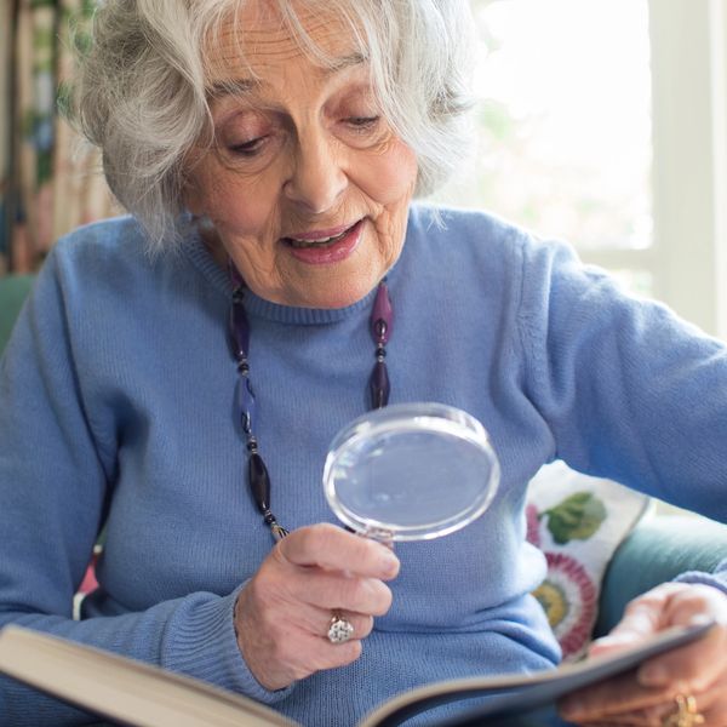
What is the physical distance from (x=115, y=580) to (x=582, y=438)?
0.61 metres

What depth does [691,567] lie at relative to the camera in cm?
150

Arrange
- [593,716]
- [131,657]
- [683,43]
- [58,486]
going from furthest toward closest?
[683,43] > [58,486] > [131,657] > [593,716]

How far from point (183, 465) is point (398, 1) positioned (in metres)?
0.60

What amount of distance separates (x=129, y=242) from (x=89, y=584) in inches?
26.3

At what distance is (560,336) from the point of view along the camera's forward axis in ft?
4.52

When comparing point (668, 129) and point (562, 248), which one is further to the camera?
point (668, 129)

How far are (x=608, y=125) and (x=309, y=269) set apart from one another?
1799mm

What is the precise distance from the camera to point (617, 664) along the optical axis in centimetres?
76

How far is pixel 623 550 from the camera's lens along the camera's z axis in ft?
5.63

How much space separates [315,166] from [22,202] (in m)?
1.78

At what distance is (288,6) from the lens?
3.93 feet

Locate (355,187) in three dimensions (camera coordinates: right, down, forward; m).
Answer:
(-0.01, -0.20, 1.29)

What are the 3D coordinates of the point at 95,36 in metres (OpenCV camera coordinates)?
(-0.34, -0.41, 1.39)

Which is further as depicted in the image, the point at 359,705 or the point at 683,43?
the point at 683,43

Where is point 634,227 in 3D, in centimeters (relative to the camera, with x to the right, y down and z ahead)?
(70, -35, 289)

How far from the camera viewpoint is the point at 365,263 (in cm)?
131

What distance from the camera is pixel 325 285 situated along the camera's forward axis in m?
1.31

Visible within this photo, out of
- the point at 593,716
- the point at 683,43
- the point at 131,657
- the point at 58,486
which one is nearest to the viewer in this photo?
the point at 593,716

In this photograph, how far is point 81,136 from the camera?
4.89 ft

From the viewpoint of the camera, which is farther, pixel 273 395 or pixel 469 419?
pixel 273 395

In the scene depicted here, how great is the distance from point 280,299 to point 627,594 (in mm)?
704

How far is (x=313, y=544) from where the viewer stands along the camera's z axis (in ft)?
3.18
